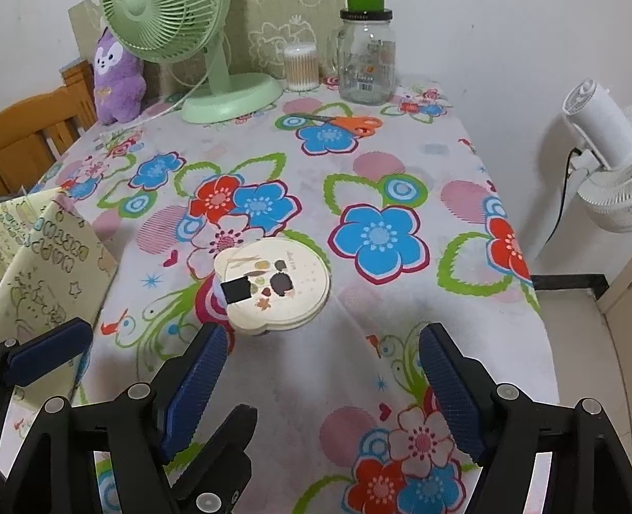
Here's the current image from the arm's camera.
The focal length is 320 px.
distance camera the point at (526, 131)
A: 1.686 meters
B: 3.001 meters
C: 0.947 meters
D: 0.532 meters
D
distance camera the point at (366, 324)
A: 0.205 meters
B: 0.305 meters
C: 0.674 meters
D: 0.453 meters
A
distance camera the point at (296, 361)
A: 0.193 meters
B: 0.096 meters
A
distance camera the point at (526, 362)
A: 0.120 meters
B: 0.245 meters
C: 0.171 meters
D: 0.349 meters
C
distance camera the point at (217, 478)
A: 0.077 meters
B: 0.048 meters
A
distance camera the point at (299, 189)
A: 0.299 meters
B: 0.159 meters
A
What's the range from the camera to the point at (167, 374)?
A: 0.156 meters
B: 0.085 meters
B
Straight-line distance, the point at (217, 478) to the point at (296, 361)?
A: 0.164 meters
B: 0.117 meters
C: 0.325 meters
D: 0.231 meters
B
